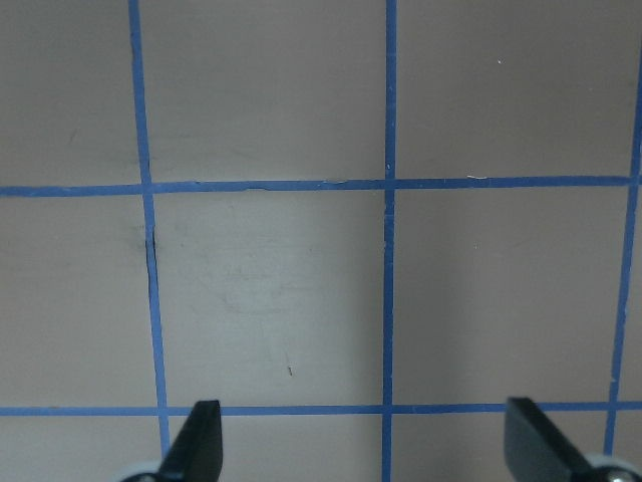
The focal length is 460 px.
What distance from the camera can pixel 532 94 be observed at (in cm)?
44.3

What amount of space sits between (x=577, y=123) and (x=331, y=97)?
238mm

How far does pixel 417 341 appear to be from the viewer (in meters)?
0.483

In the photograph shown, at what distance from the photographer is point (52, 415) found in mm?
499

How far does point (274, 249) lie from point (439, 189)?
17.5 cm

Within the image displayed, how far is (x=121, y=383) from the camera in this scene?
49.2 cm

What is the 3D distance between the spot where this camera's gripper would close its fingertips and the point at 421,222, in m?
0.323

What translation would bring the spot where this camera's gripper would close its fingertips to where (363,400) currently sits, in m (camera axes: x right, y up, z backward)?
(0.029, -0.112, -0.334)

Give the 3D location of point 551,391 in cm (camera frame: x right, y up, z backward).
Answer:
(23.9, -16.0, -49.0)

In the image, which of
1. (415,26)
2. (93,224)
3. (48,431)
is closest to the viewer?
(415,26)

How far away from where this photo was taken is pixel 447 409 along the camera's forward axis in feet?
1.624

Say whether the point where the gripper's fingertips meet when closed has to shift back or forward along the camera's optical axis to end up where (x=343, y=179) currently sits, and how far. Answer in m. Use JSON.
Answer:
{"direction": "forward", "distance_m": 0.296}

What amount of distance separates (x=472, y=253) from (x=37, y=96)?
17.83 inches

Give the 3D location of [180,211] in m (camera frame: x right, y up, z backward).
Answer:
(-0.145, 0.029, -0.463)

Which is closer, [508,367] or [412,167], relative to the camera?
[412,167]

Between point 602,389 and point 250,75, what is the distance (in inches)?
19.05

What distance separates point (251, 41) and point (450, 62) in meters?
0.189

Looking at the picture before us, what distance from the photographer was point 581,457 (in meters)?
0.112

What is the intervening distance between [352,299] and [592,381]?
0.882ft

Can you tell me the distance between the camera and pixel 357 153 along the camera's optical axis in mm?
453

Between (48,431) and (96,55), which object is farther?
(48,431)

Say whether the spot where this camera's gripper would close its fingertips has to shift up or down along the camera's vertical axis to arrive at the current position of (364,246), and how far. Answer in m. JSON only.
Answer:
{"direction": "up", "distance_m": 0.052}

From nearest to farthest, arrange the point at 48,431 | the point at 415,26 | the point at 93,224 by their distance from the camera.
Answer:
1. the point at 415,26
2. the point at 93,224
3. the point at 48,431

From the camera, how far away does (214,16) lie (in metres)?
0.434

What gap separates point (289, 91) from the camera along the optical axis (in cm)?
44.4

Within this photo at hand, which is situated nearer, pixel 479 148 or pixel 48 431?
pixel 479 148

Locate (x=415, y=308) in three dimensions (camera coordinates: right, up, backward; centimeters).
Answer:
(9.3, -7.1, -47.7)
